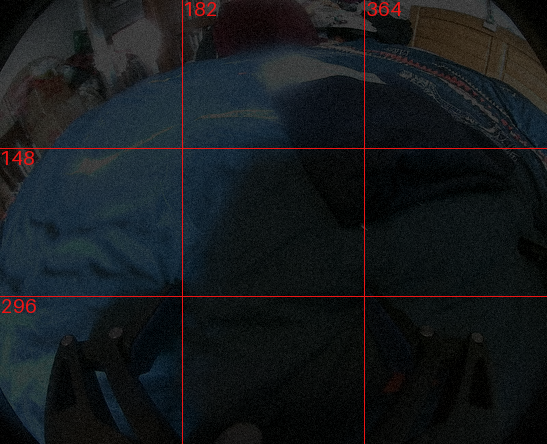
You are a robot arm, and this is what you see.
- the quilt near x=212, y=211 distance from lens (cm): 12
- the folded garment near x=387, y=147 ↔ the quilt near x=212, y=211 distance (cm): 11
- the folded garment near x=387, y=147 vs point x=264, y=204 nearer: folded garment near x=387, y=147
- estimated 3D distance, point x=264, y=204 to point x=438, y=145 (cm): 12
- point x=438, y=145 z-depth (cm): 9
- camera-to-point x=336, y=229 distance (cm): 11
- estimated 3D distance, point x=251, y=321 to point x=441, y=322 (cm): 10
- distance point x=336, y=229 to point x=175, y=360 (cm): 11
